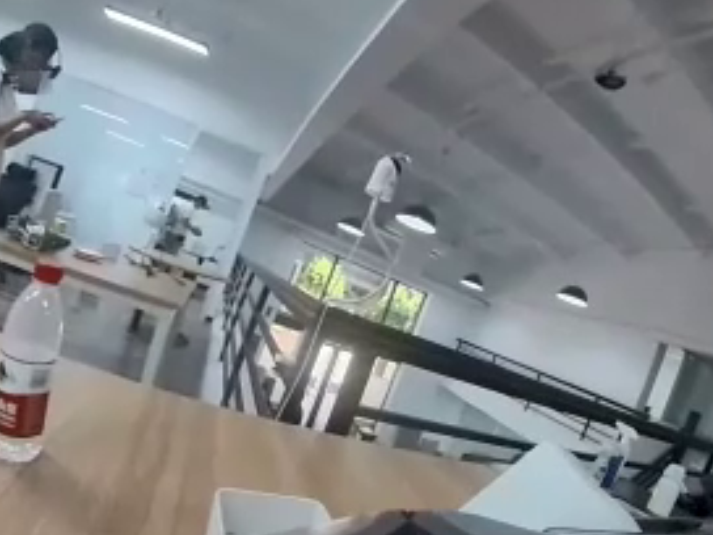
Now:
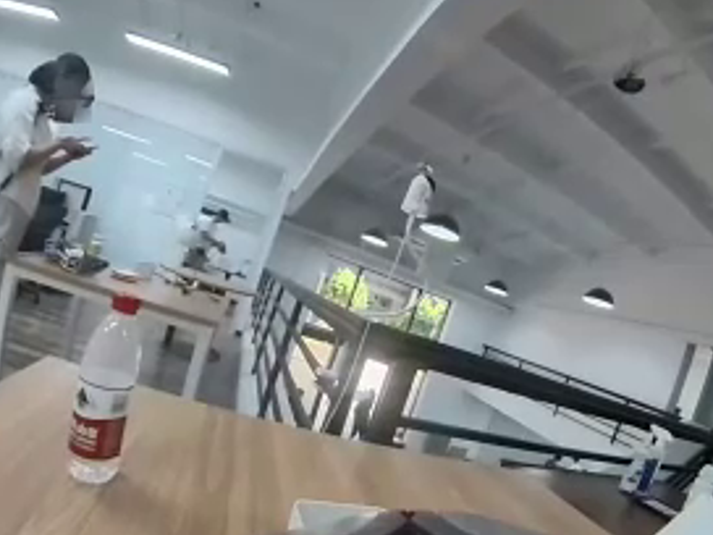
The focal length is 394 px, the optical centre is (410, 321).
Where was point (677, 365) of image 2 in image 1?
[648, 365]
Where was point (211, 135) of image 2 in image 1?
[188, 116]
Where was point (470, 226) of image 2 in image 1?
[447, 219]
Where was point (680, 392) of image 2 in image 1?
[650, 391]
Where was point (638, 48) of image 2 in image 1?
[621, 45]
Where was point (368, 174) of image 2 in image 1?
[344, 161]
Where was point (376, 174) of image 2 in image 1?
[352, 161]
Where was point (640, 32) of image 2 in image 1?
[624, 30]
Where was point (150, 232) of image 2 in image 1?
[123, 213]
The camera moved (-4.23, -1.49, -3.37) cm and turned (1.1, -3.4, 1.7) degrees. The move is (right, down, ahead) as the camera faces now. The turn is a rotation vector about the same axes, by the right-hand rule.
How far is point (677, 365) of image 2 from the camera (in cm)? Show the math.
In image 1: (648, 365)
Lens distortion: too large to triangulate
Estimated depth ≈ 508.6 cm
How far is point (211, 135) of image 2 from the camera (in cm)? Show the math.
In image 1: (188, 116)
Lens distortion: too large to triangulate
Estimated depth ≈ 443.8 cm
